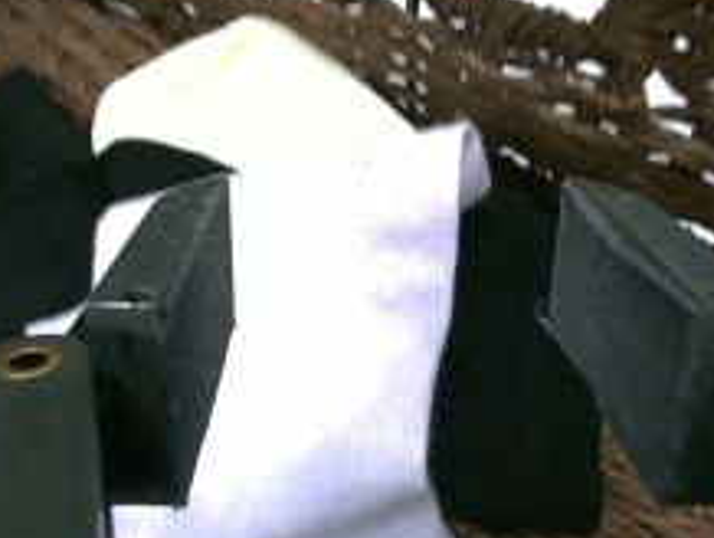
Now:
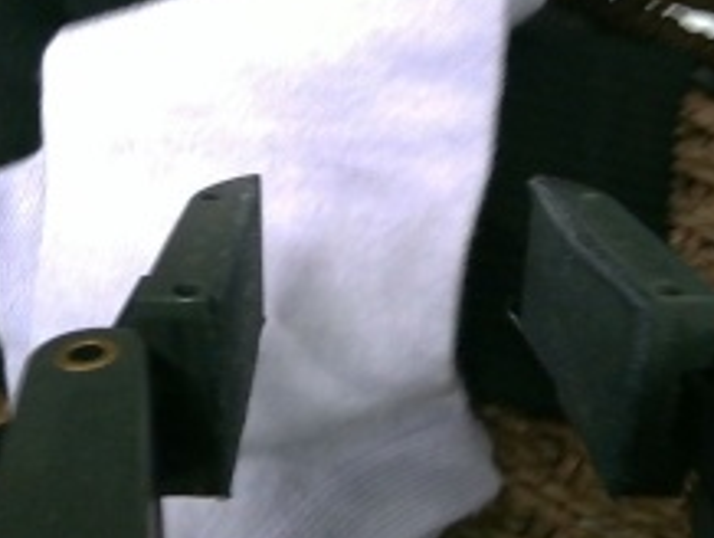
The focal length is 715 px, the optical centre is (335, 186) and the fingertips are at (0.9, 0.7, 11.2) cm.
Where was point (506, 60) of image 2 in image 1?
[458, 239]
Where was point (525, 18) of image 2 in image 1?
[474, 203]
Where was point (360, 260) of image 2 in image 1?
[352, 392]
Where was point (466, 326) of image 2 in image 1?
[435, 445]
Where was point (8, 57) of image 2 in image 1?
[61, 229]
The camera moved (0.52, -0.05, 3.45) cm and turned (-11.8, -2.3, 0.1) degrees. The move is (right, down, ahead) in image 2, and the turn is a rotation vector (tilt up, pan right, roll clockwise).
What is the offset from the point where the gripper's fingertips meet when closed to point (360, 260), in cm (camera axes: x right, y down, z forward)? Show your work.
In image 1: (352, 392)
Lens distortion: small
Corrected for the turn = (352, 392) rotated by (11.8, 2.3, -0.1) degrees = (380, 240)
Disparity in x = 380 - 360 = 20 px
Pixels from centre = 380 - 335 = 45 px
Depth = (focal length × move right - pixels from centre × move ahead) / disparity = (715 × 0.52 - 45 × 3.45) / 20 = (371.8 - 155.25) / 20 = 216.55 / 20 = 10.8 cm
Right of the camera = (x - centre x) × depth / focal length = (360 - 335) × 10.8 / 715 = 0.4 cm
Down from the camera = (y - centre y) × depth / focal length = (260 - 186) × 10.8 / 715 = 1.1 cm
From the fingertips = (right, down, depth) - fingertips = (0.4, 1.1, 10.8) - (0.9, 0.7, 11.2) = (-0.5, 0.4, -0.4) cm
Between the fingers? yes
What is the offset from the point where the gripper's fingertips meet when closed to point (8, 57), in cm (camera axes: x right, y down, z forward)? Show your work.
In image 1: (61, 229)
Lens distortion: small
Corrected for the turn = (61, 229) rotated by (11.8, 2.3, -0.1) degrees = (91, 82)
Disparity in x = 91 - 8 = 83 px
Pixels from centre = 91 - 335 = -244 px
Depth = (focal length × move right - pixels from centre × move ahead) / disparity = (715 × 0.52 - (-244) × 3.45) / 83 = (371.8 - (-841.8)) / 83 = 1213.6 / 83 = 14.6 cm
Right of the camera = (x - centre x) × depth / focal length = (8 - 335) × 14.6 / 715 = -6.7 cm
Down from the camera = (y - centre y) × depth / focal length = (57 - 186) × 14.6 / 715 = -2.6 cm
From the fingertips = (right, down, depth) - fingertips = (-6.7, -2.6, 14.6) - (0.9, 0.7, 11.2) = (-7.6, -3.3, 3.4) cm
Between the fingers? no
